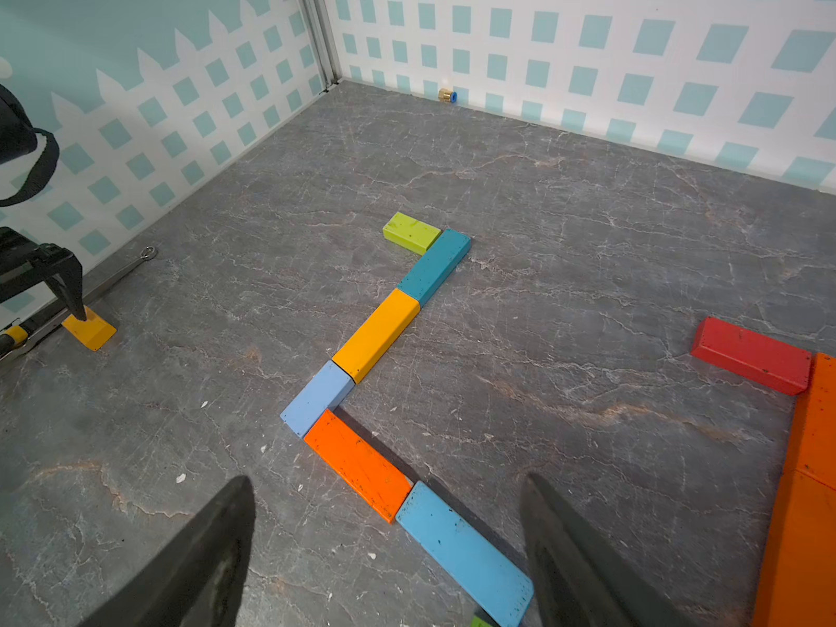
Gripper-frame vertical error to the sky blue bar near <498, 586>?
Down by 14.5 cm
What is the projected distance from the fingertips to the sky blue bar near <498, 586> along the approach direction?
5.5 cm
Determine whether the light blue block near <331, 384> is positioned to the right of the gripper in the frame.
No
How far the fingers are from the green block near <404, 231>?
31.6 cm
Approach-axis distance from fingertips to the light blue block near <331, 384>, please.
17.7 cm
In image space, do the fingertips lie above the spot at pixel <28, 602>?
Yes
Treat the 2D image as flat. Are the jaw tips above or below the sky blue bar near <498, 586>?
Above
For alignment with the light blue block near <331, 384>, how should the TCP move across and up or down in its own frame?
Left by 5.0 cm / down by 10.3 cm
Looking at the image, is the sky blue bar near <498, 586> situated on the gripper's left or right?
Right
